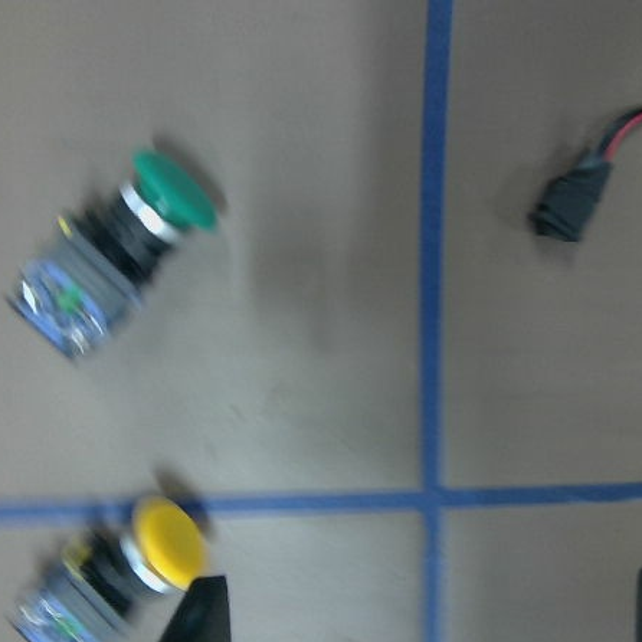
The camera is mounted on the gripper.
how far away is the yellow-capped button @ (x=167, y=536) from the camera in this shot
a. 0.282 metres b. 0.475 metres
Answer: a
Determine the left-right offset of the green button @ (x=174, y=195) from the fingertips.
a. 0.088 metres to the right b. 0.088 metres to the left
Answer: b
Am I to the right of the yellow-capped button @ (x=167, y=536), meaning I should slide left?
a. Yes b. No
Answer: a
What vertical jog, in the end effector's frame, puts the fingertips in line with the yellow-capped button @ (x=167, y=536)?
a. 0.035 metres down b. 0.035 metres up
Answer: a
